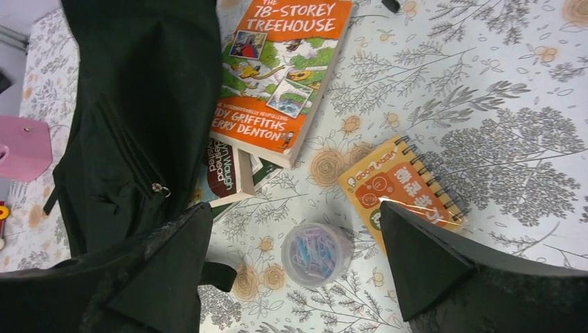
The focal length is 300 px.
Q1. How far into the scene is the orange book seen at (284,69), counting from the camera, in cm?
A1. The depth is 33.7 centimetres.

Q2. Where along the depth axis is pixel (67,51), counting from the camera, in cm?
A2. It's 63.6 centimetres away.

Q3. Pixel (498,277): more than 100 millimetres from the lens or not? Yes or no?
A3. No.

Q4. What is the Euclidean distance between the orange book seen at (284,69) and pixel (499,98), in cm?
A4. Around 21.8 centimetres.

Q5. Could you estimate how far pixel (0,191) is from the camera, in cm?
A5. Its depth is about 64.2 centimetres.

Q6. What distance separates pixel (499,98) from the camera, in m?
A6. It's roughly 0.282 metres from the lens.

